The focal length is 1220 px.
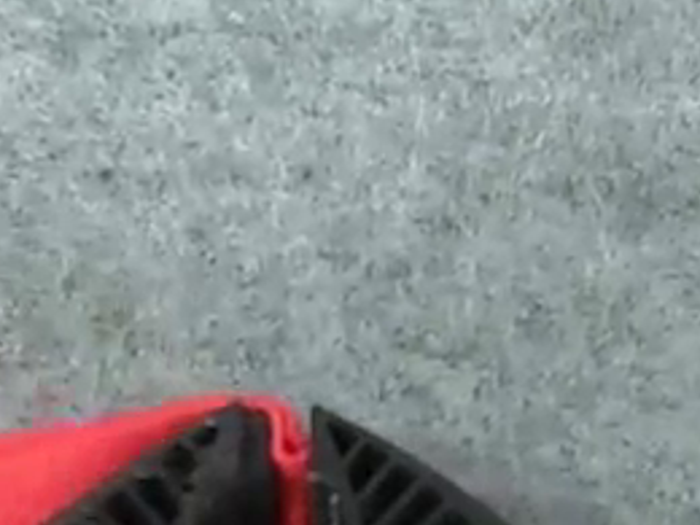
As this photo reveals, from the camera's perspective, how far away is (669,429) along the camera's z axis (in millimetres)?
159

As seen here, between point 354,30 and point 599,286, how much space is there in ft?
0.155

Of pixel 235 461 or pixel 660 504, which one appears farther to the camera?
pixel 660 504

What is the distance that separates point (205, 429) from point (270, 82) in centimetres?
5.3

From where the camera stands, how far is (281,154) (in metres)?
0.160

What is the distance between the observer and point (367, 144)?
0.162m

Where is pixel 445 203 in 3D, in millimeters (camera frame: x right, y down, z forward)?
(13, -8, 161)

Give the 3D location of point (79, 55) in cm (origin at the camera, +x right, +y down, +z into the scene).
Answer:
(-3.5, -2.7, 16.0)

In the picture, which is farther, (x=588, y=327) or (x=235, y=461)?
(x=588, y=327)

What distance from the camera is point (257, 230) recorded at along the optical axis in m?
0.158

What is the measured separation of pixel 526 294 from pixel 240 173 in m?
0.041

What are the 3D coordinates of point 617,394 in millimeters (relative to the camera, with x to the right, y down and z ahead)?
(35, 17, 159)

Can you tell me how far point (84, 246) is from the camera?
0.511 feet

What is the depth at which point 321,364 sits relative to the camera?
156 millimetres

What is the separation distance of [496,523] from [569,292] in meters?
0.056

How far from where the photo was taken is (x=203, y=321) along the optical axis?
0.510 ft

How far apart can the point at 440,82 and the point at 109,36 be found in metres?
0.044

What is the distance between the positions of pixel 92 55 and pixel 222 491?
6.8 centimetres

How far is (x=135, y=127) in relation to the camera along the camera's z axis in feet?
0.522

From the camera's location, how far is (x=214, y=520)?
117mm
